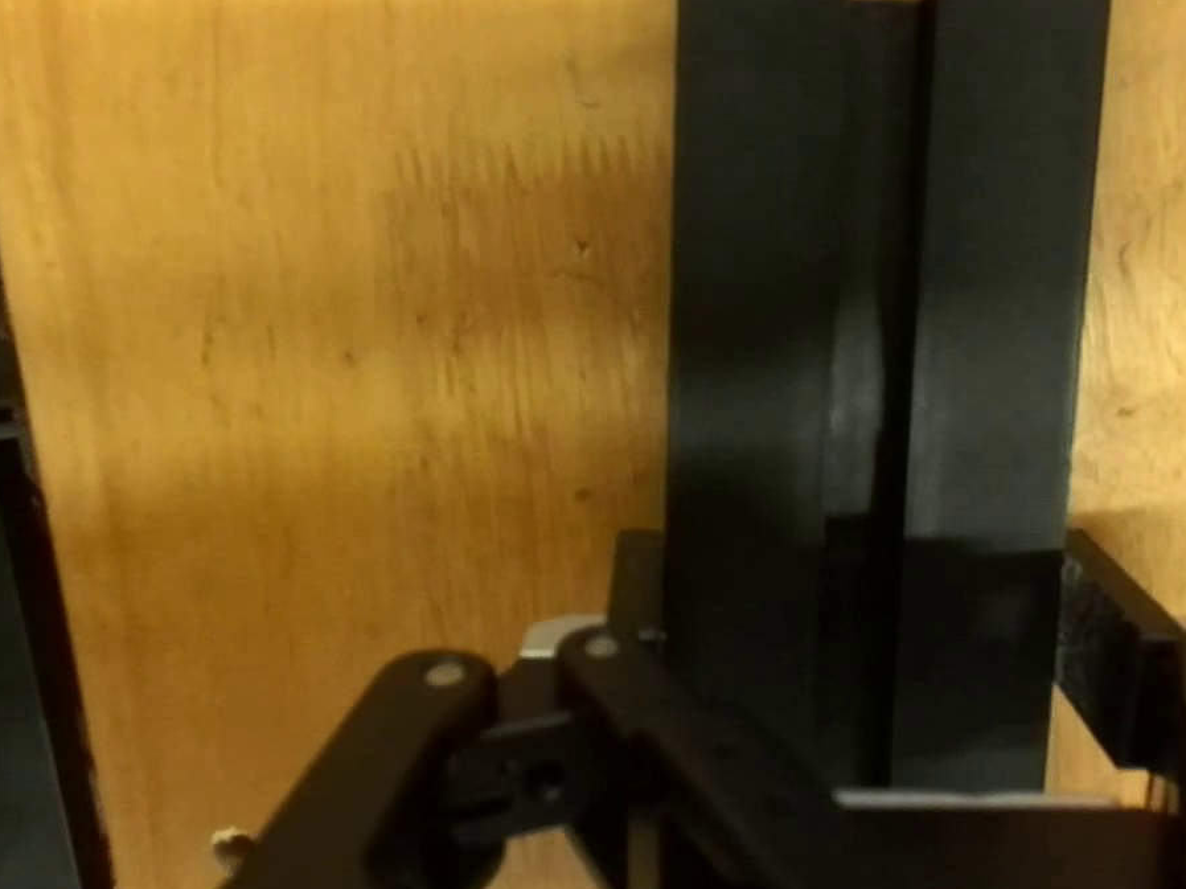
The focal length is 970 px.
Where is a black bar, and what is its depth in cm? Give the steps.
Pixel: (1014, 42)
Endpoints: (914, 379), (1075, 386)
Apparent size = √((1075 - 914)² + (386 - 379)²) = 161 px
Actual size ≈ 2.4 cm
Depth = focal length · actual size / apparent size = 970 · 2.4 / 161 = 14.5 cm
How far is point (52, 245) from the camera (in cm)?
16.9
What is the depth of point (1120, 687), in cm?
13.4
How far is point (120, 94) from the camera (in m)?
0.164
